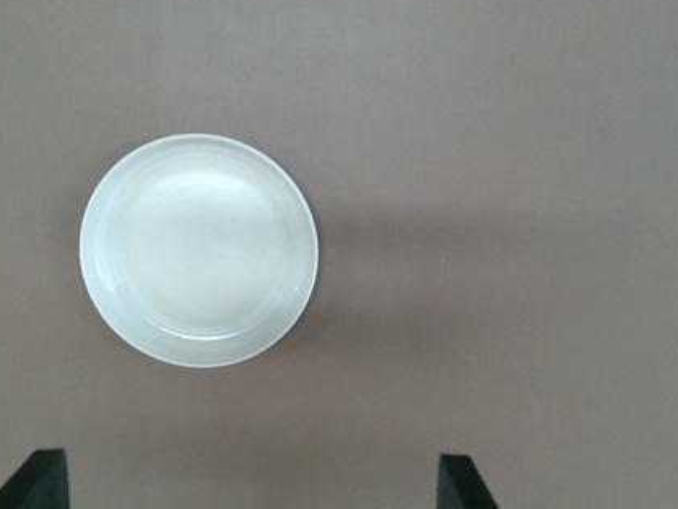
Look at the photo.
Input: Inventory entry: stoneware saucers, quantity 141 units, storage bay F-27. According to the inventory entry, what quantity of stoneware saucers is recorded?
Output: 141 units
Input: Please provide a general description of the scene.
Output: A white plate rests on a plain, brownish-grey surface, with soft shadows extending to its right. Two dark gripper fingers are partly visible along the bottom edge of the image.
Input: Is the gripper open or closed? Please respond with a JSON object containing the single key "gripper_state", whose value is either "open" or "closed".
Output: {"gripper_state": "open"}
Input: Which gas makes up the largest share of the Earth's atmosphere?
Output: Nitrogen makes up the largest share of the Earth's atmosphere.
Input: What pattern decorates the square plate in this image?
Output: The plate is round rather than square, and it has no visible pattern.
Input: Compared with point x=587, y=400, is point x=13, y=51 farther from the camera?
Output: no
